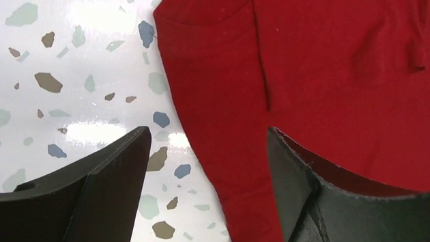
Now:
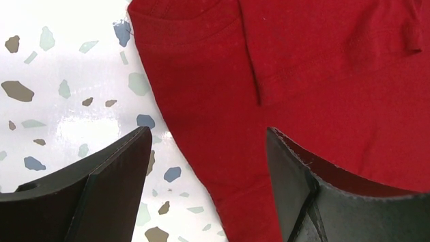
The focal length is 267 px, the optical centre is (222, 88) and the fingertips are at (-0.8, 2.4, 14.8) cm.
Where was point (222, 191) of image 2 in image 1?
[228, 190]
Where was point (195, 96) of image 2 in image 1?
[209, 97]
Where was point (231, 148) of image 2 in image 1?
[240, 149]
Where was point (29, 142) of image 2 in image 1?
[53, 130]
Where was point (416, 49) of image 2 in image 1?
[420, 67]
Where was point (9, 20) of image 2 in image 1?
[47, 18]
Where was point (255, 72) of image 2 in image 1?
[266, 79]
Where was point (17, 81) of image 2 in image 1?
[49, 73]
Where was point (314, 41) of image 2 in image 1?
[323, 53]
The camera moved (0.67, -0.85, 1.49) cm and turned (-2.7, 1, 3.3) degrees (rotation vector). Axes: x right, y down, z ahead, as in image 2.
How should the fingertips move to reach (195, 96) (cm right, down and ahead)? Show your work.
Match in image 1: (209, 97)
Lens distortion: small, but the parallax is too slight for a reliable depth
Estimated depth ~ 22.1 cm
Right of the camera = (x - centre x) * depth / focal length = (195 - 222) * 22.1 / 267 = -2.2 cm
Down from the camera = (y - centre y) * depth / focal length = (96 - 88) * 22.1 / 267 = 0.7 cm
From the fingertips = (right, down, depth) - fingertips = (-2.2, 0.7, 22.1) - (-0.8, 2.4, 14.8) = (-1.4, -1.7, 7.3) cm
Is that point where the fingertips would close? no
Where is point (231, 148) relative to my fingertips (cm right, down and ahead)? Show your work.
Match in image 1: (240, 149)
Lens distortion: small
Without the rotation = (240, 149) rotated by (2.7, -1, -3.3) degrees = (238, 135)
Disparity in y = 135 - 148 = -13 px
Pixels from centre = 135 - 88 = 47 px
Depth = (focal length * move down - pixels from centre * move ahead) / disparity = (267 * (-0.85) - 47 * 1.49) / (-13) = (-226.95 - 70.03) / (-13) = -296.98 / (-13) = 22.8 cm
Right of the camera = (x - centre x) * depth / focal length = (231 - 222) * 22.8 / 267 = 0.8 cm
Down from the camera = (y - centre y) * depth / focal length = (148 - 88) * 22.8 / 267 = 5.1 cm
From the fingertips = (right, down, depth) - fingertips = (0.8, 5.1, 22.8) - (-0.8, 2.4, 14.8) = (1.6, 2.7, 8.0) cm
Is that point where the fingertips would close? no
